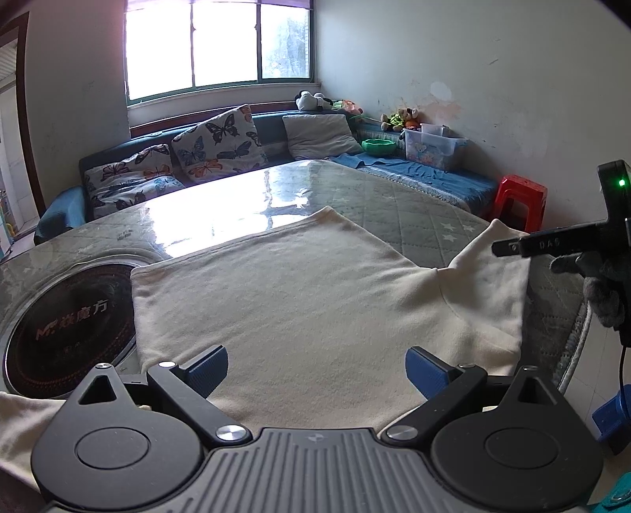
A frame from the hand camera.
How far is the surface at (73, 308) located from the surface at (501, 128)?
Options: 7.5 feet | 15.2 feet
7.5 feet
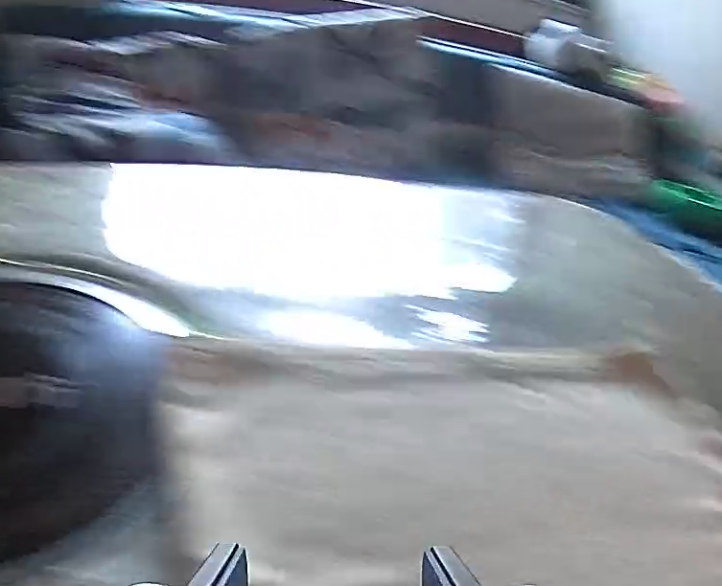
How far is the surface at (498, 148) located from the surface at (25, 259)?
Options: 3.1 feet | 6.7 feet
6.7 feet
